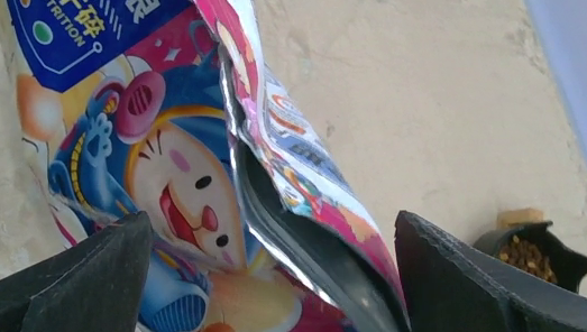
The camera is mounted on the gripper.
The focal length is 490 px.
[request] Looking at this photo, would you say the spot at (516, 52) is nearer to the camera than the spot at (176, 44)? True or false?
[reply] false
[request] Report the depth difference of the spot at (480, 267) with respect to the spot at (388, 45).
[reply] -44.2 cm
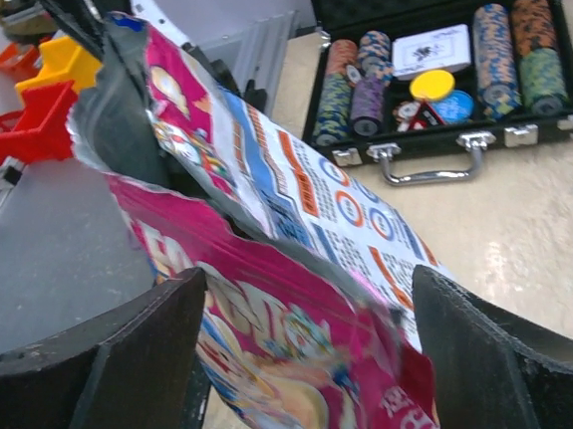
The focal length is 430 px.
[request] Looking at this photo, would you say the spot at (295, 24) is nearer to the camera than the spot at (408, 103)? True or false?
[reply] false
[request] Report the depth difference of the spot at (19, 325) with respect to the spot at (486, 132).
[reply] 17.2 cm
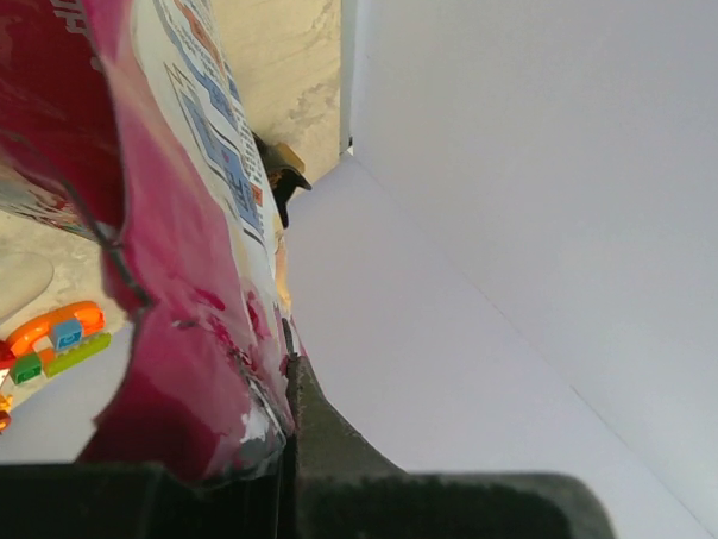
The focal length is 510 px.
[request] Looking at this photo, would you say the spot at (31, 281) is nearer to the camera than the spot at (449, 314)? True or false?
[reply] true
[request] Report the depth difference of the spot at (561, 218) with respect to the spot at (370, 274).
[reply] -28.9 cm
